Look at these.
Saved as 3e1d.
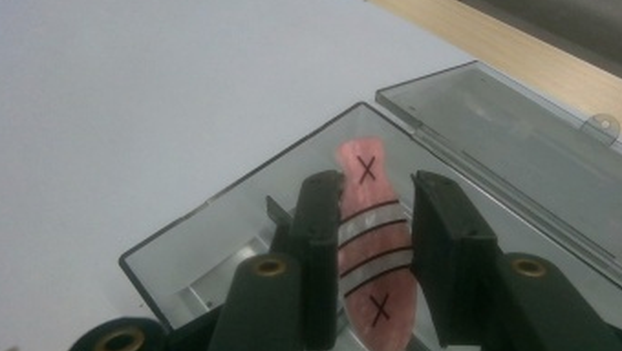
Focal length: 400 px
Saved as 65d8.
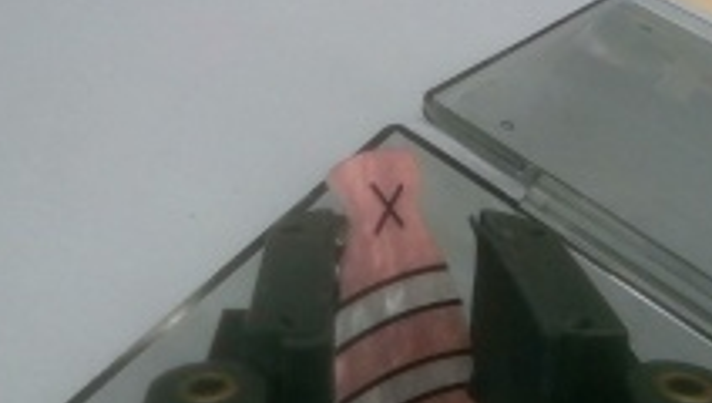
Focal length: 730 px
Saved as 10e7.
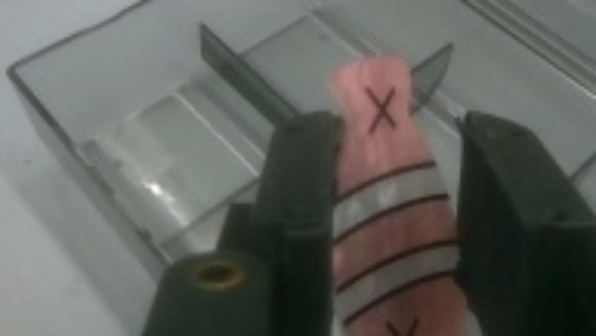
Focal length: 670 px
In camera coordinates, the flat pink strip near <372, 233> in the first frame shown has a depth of 9.8cm.
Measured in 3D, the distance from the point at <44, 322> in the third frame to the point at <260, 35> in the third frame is 12.1cm.
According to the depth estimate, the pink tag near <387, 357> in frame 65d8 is 9.7cm from the camera.
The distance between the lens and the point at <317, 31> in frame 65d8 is 23.8cm.
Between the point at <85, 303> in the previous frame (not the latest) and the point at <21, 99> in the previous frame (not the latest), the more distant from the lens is the point at <21, 99> in the previous frame (not the latest).
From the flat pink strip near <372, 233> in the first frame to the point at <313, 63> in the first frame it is 20.8cm.
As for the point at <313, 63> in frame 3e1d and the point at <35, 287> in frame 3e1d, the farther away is the point at <313, 63> in frame 3e1d.
